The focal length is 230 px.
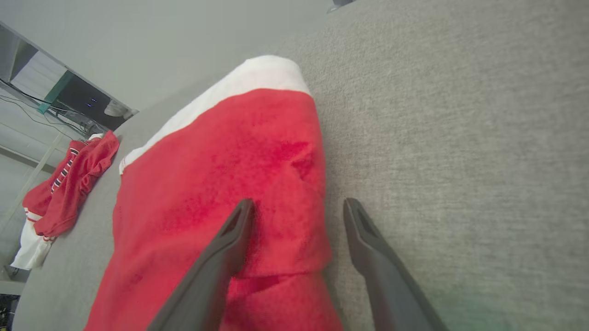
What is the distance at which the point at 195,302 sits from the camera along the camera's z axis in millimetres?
61

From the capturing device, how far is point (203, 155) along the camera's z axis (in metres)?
0.124

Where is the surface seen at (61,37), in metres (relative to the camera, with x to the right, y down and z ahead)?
(-0.772, -0.487, 0.703)

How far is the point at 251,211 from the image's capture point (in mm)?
100

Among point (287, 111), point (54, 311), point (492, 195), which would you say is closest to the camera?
point (492, 195)

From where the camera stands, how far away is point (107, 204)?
290mm

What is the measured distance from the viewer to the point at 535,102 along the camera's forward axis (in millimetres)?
97

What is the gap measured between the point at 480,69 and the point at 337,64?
100mm

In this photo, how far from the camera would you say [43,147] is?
2091mm

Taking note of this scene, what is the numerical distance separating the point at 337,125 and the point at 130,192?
14.8 cm

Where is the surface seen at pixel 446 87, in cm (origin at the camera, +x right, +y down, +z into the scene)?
(8.5, -5.4, 12.4)

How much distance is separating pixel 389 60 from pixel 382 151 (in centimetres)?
8.0

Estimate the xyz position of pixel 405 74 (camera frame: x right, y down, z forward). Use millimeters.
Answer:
(71, -71, 145)

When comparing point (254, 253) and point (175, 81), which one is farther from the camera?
point (175, 81)

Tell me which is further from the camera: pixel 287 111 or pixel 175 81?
pixel 175 81

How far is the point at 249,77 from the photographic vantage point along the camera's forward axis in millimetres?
130

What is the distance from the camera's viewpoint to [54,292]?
0.870 ft

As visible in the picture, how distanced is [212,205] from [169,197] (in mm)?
27

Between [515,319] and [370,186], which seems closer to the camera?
[515,319]

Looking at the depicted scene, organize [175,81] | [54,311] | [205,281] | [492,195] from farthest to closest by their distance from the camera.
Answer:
[175,81], [54,311], [492,195], [205,281]

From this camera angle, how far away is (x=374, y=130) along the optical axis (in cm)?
13.3

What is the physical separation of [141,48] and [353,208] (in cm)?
88.8

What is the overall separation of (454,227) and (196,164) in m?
0.125
